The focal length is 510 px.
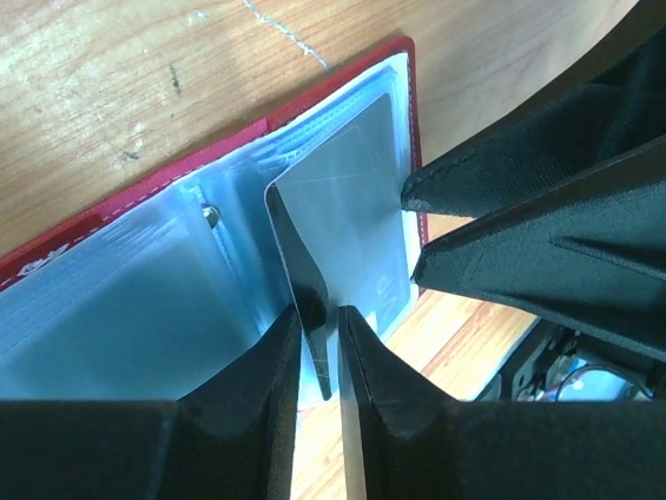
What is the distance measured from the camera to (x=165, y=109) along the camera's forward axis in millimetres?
108

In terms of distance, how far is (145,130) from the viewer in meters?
0.106

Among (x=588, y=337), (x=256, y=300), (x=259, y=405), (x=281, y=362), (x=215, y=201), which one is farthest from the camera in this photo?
(x=588, y=337)

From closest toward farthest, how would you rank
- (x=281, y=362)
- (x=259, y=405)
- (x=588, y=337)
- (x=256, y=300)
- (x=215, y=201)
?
1. (x=259, y=405)
2. (x=281, y=362)
3. (x=215, y=201)
4. (x=256, y=300)
5. (x=588, y=337)

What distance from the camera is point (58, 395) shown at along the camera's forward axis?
11.1cm

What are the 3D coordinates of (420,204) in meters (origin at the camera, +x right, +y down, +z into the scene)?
(0.028, -0.015, 0.167)

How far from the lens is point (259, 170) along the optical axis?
0.130m

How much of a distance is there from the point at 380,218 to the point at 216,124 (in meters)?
0.065

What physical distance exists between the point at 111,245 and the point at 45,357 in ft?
0.090

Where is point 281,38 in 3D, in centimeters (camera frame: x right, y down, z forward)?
(-1.3, -5.1, 12.1)

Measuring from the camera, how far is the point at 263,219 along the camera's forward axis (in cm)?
13.7

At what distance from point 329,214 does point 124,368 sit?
67mm

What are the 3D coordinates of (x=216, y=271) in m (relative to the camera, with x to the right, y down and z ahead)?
(-0.030, 0.006, 0.132)

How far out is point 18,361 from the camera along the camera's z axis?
0.103 metres

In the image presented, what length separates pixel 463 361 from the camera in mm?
279

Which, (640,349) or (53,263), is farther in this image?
(640,349)

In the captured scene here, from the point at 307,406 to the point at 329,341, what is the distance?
3.5cm

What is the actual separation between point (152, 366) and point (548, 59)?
0.659 ft

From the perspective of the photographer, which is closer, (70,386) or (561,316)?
(70,386)

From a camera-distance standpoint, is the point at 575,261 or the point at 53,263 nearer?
the point at 53,263

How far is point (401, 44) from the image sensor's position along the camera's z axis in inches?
5.94

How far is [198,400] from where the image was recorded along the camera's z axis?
0.257 ft

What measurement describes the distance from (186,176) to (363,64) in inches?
2.39
